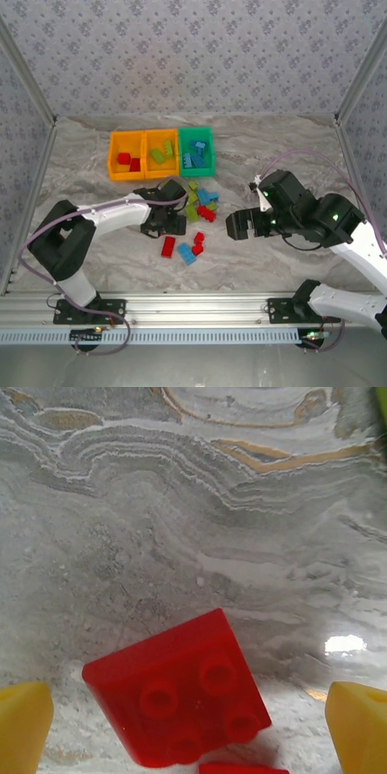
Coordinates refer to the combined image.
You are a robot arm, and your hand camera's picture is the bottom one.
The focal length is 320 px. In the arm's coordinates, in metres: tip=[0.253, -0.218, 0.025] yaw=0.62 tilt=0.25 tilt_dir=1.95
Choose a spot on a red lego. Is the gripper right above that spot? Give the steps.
Red lego: at (178, 689)
Where the gripper would land: (188, 700)
Error right in the picture: about -0.003 m
Error up in the picture: about 0.008 m
Picture right, in the arm's axes = (cos(yaw), sin(yaw)) = (cos(0.62), sin(0.62)) = (0.814, 0.581)
Picture up, in the arm's axes = (-sin(yaw), cos(yaw)) = (-0.581, 0.814)
Move = error right * picture right + error up * picture up = -0.003 * (0.814, 0.581) + 0.008 * (-0.581, 0.814) = (-0.007, 0.005) m
New position = tip + move = (0.253, -0.218) + (-0.007, 0.005) = (0.246, -0.213) m
Length of the move = sqrt((-0.007)^2 + 0.005^2) = 0.009 m
Lined up (within 0.02 m)? 0.009 < 0.02, so yes
